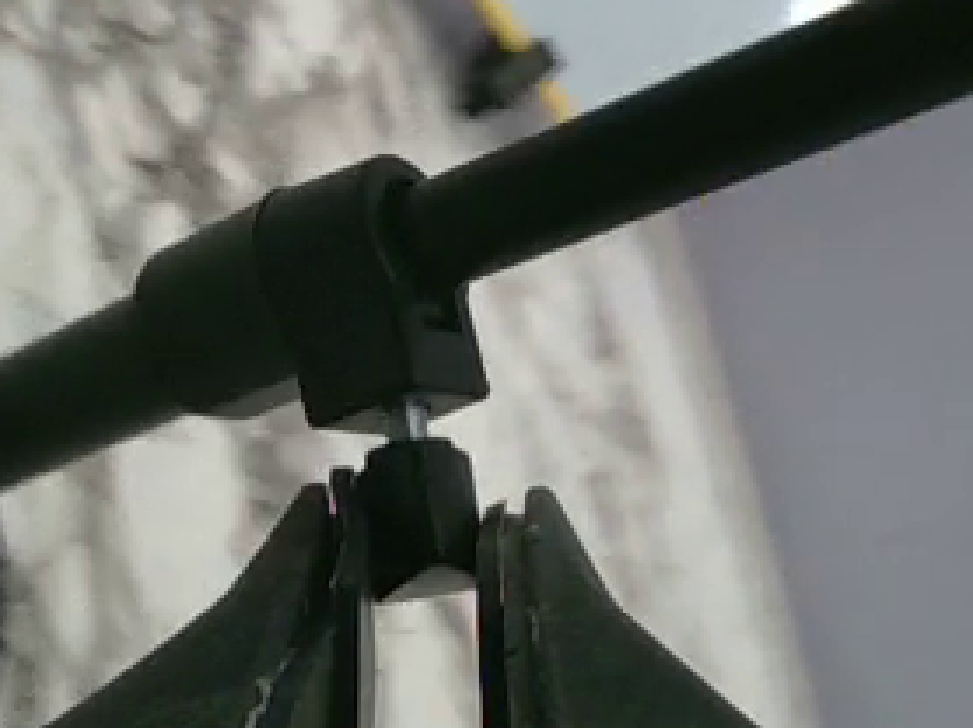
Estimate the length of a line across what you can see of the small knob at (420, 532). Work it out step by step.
Actual span ≈ 1.6 cm
Endpoints: (404, 439), (432, 594)
Apparent span = √((432 − 404)² + (594 − 439)²) = 158 px
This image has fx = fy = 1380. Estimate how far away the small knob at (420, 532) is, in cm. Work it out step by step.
Distance = focal length × actual span ÷ apparent span = 1380 × 1.6 ÷ 158 = 14.0 cm
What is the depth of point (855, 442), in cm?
63.2
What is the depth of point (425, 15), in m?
0.524
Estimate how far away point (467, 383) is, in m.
0.140
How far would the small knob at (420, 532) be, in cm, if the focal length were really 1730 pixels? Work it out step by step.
Distance = focal length × actual span ÷ apparent span = 1730 × 1.6 ÷ 158 = 17.5 cm
